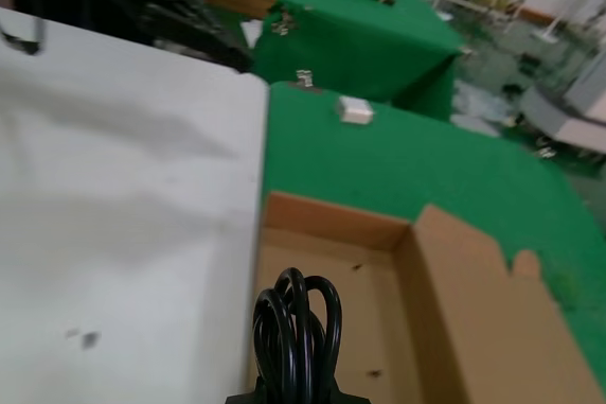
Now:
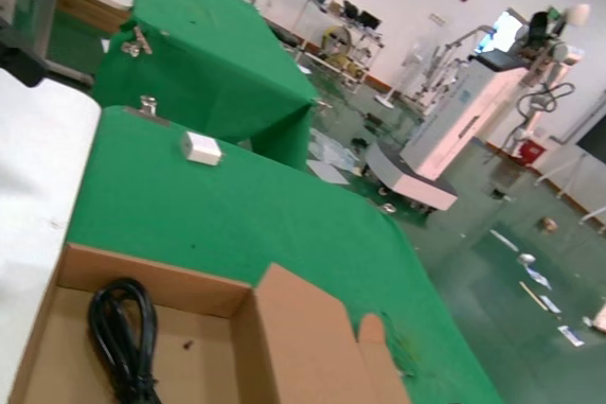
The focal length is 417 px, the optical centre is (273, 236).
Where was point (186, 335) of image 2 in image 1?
[356, 260]
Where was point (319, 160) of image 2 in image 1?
[464, 114]
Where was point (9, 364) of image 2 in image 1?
[239, 273]
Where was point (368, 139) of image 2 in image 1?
[523, 83]
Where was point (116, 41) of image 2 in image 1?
[266, 24]
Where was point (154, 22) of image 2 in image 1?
[298, 0]
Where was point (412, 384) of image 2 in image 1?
[572, 315]
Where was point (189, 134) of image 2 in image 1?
[342, 98]
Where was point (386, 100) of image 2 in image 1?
[547, 34]
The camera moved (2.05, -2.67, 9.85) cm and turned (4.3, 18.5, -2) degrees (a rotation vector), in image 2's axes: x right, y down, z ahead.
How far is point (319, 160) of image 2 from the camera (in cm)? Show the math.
Same point in image 1: (464, 114)
Lens distortion: small
With the camera's turn undone = (464, 114) rotated by (-4.3, -18.5, 2) degrees = (319, 160)
Parallax in x = 319 - 319 = 0 px, too small to triangulate
Depth by eye ~ 308.8 cm
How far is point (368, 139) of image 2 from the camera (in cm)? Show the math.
Same point in image 1: (523, 83)
Lens distortion: small
With the camera's turn undone = (523, 83) rotated by (-4.3, -18.5, 2) degrees = (365, 139)
Parallax in x = 365 - 368 = -3 px, too small to triangulate
Depth by eye ~ 420.0 cm
